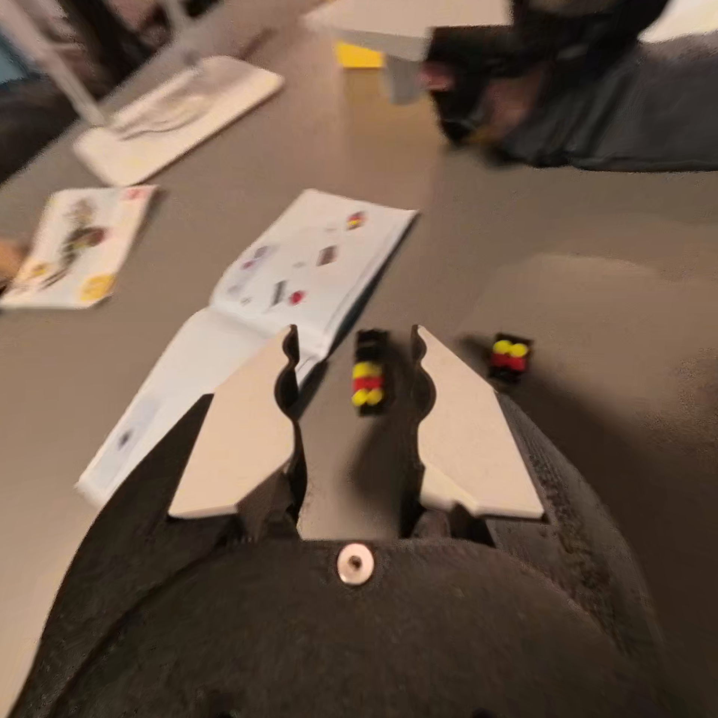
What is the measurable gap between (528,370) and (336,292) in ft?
0.42

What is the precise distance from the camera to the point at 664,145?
200 mm

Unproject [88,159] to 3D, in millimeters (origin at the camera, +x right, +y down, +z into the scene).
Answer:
(-312, -231, 348)

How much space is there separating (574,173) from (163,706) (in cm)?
32.2

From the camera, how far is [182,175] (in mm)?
309

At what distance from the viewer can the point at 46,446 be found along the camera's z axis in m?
0.20

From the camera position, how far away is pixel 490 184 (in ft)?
0.77

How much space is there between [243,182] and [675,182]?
34.0 cm

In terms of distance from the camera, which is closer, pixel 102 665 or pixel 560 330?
pixel 102 665

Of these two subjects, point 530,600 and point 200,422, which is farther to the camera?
point 200,422

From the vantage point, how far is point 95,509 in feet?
0.58

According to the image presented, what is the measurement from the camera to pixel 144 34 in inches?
89.19

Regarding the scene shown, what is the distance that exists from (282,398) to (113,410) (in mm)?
180

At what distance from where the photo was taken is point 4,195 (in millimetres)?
349

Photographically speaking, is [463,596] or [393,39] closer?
[463,596]

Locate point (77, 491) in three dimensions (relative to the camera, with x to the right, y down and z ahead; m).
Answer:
(-0.171, 0.081, 0.183)

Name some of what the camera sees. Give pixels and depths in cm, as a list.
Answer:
- open instruction booklet [310,264]: 21.9 cm
- grey table [505,252]: 20.6 cm

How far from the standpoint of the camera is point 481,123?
0.23m
